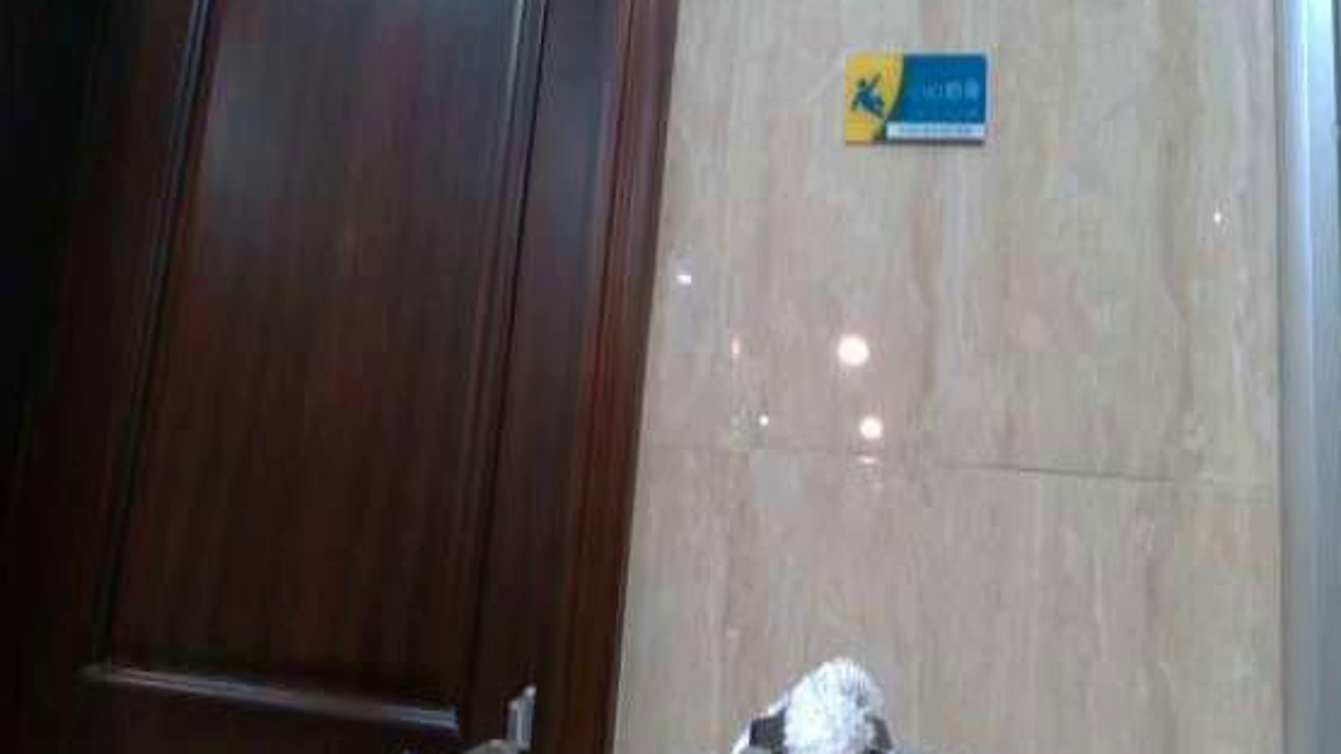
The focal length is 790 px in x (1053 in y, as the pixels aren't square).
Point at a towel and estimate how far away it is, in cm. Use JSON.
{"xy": [832, 740], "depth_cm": 19.8}
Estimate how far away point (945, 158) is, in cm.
67.2
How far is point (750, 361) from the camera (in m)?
0.670
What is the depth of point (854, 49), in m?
0.700
